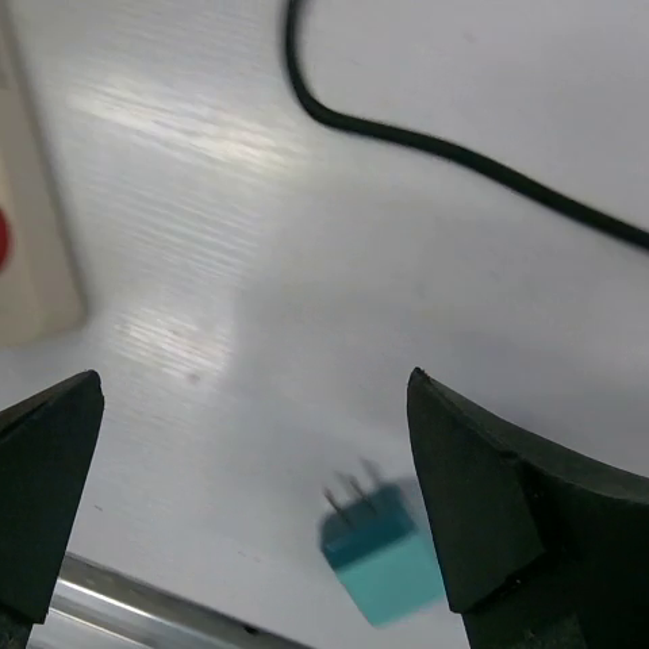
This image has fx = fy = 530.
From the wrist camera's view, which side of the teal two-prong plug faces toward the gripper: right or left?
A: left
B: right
A

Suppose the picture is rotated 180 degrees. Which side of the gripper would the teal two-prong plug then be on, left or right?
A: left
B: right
A

